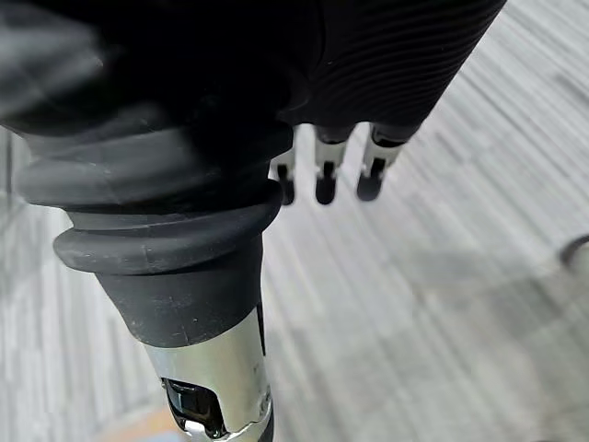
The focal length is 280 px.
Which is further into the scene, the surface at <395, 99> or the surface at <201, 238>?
surface at <395, 99>
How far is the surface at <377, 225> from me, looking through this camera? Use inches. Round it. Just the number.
22
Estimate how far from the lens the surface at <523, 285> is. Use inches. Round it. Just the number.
18
